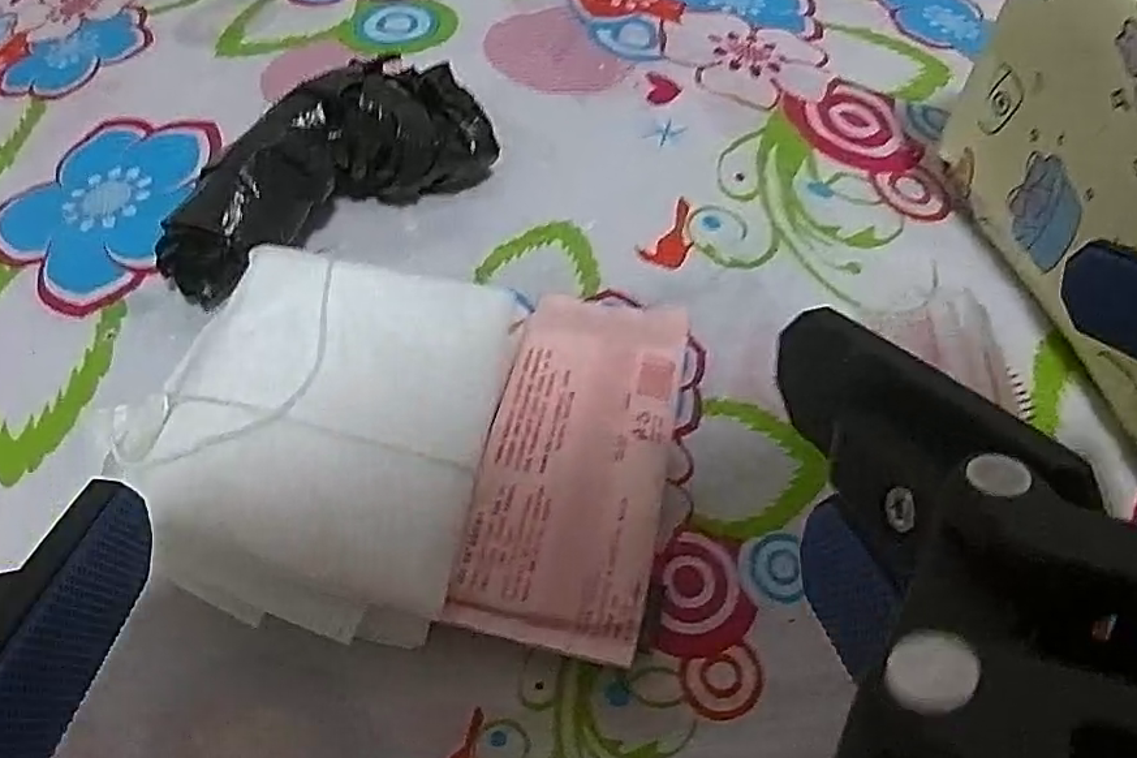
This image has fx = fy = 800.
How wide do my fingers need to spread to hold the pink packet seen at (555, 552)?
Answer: 3.9 cm
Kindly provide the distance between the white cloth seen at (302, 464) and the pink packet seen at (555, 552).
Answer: 5.2 cm
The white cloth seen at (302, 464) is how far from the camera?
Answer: 14.7 cm
